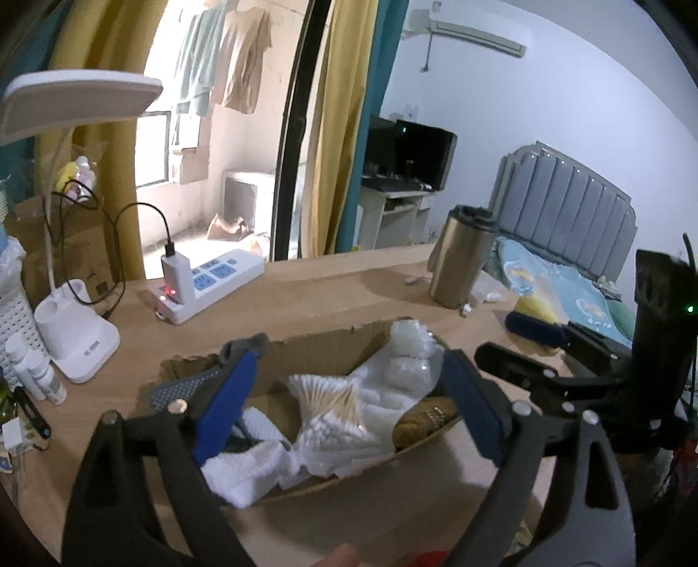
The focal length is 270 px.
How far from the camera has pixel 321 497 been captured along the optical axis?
0.167m

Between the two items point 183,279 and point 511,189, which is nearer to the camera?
point 183,279

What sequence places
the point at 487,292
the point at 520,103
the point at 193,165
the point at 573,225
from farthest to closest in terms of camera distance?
1. the point at 193,165
2. the point at 573,225
3. the point at 520,103
4. the point at 487,292

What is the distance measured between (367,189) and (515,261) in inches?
38.39

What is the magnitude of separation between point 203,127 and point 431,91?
191.7 cm

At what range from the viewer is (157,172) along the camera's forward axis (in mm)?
1669

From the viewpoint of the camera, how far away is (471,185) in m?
1.871

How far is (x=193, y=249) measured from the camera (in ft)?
6.313

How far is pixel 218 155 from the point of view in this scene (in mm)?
2030

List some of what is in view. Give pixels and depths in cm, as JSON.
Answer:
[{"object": "grey dotted glove", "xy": [183, 386], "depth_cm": 15.8}, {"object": "steel tumbler", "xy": [463, 262], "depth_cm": 39.3}, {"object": "yellow sponge", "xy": [537, 305], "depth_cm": 39.1}, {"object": "white cloth", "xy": [244, 476], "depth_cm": 11.1}, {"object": "torn cardboard box", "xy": [306, 340], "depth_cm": 23.6}]

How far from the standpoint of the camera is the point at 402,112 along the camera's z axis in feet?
5.729

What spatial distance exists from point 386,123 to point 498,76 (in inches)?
43.63

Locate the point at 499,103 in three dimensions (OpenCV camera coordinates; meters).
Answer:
(1.184, -1.390, 1.482)

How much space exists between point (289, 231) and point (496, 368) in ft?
4.343

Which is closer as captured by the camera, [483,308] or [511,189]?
[483,308]

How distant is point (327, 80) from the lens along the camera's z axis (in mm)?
740

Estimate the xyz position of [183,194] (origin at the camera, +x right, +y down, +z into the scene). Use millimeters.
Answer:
(-1427, -762, 1928)

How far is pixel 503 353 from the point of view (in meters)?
0.132
